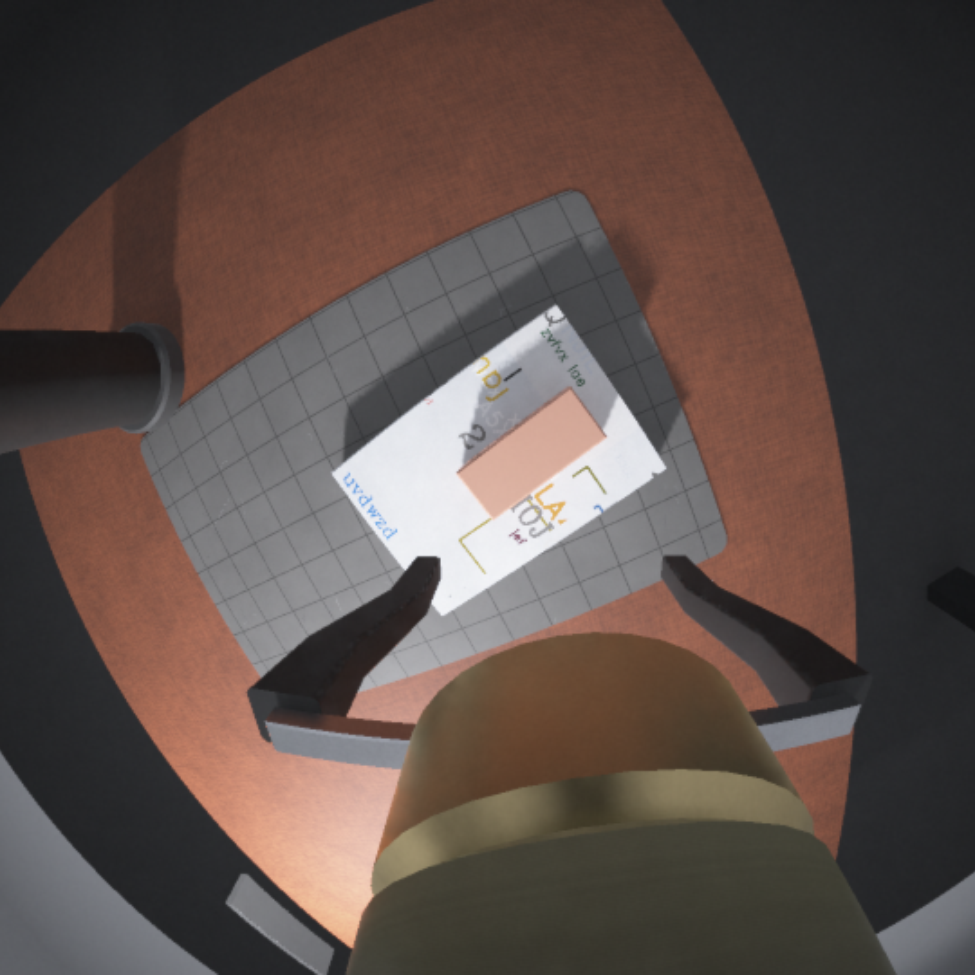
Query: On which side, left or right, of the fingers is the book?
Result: left
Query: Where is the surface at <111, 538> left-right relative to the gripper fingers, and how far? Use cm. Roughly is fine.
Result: left: 40 cm
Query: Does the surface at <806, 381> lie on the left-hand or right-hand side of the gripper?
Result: right
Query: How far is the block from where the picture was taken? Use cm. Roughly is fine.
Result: roughly 27 cm
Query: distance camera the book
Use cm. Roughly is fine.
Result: roughly 29 cm
